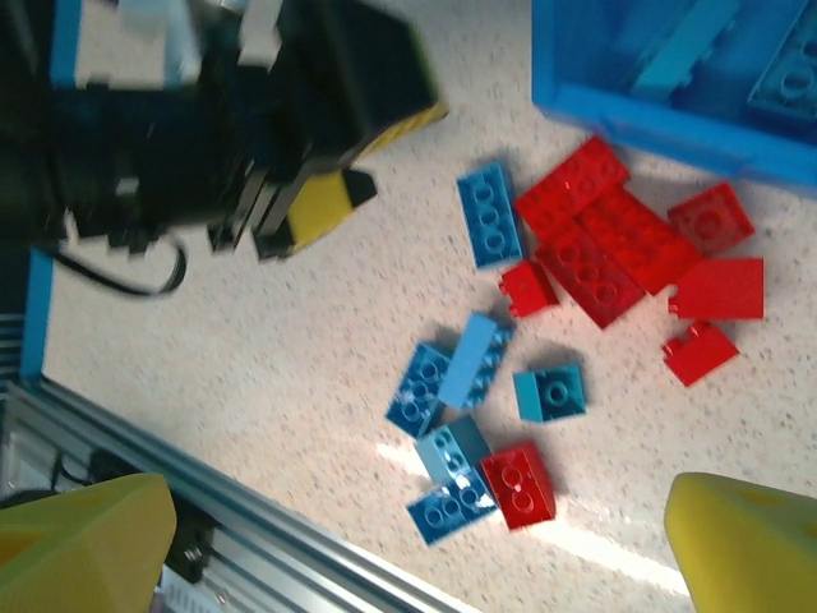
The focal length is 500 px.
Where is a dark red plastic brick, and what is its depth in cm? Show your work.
Location: (721, 287)
Endpoints: (716, 259), (716, 318)
Apparent size = 318 - 259 = 59 px
Physical size ≈ 3.0 cm
Depth = focal length · physical size / apparent size = 500 · 3.0 / 59 = 25.4 cm
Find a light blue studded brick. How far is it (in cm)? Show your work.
Location: (455, 447)
Endpoints: (423, 464), (482, 435)
Apparent size = √((482 - 423)² + (464 - 435)²) = 66 px
Physical size ≈ 4.6 cm
Depth = focal length · physical size / apparent size = 500 · 4.6 / 66 = 34.8 cm
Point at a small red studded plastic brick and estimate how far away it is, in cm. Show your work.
Location: (515, 471)
Endpoints: (505, 450), (536, 523)
Apparent size = √((536 - 505)² + (523 - 450)²) = 79 px
Physical size ≈ 4.7 cm
Depth = focal length · physical size / apparent size = 500 · 4.7 / 79 = 29.7 cm
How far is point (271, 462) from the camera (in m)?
0.446
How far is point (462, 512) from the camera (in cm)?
33.9
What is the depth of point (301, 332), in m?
0.427
